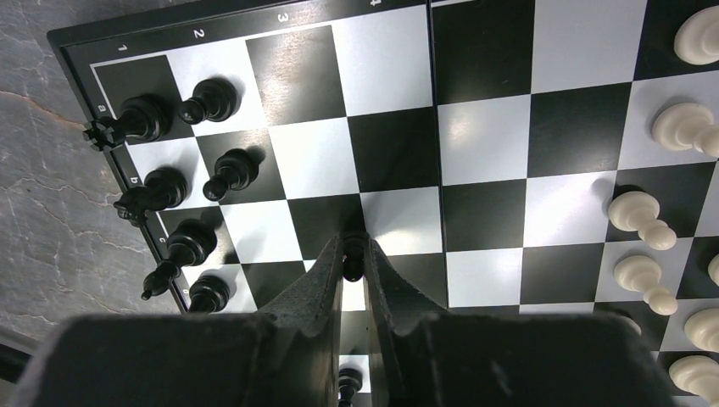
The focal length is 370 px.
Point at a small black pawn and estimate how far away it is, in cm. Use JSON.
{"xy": [236, 165], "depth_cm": 14.5}
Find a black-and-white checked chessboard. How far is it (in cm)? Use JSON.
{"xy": [440, 120], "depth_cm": 13.3}
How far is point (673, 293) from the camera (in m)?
0.154
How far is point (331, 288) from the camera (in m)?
0.093
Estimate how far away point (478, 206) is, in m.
0.146
